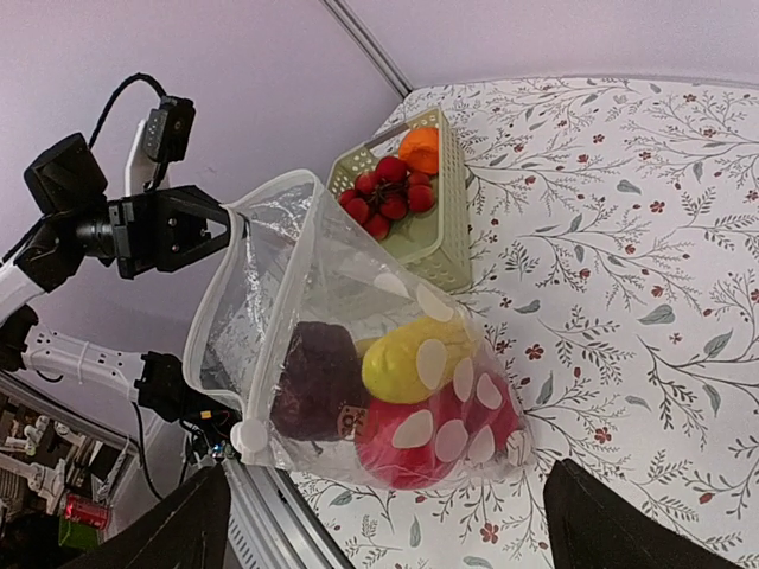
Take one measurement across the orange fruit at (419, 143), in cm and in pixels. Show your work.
Real size ≈ 6.4 cm
Endpoints: (419, 128), (419, 171)
Size in the image = 171 - 128 = 43 px
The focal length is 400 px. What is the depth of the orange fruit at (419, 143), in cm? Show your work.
Depth = focal length × real size / size in the image = 400 × 6.4 / 43 = 59.5 cm
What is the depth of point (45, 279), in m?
0.312
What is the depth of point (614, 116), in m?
0.441
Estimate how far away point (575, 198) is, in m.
0.418
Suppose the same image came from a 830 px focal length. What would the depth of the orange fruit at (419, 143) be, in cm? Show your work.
Depth = focal length × real size / size in the image = 830 × 6.4 / 43 = 123.5 cm
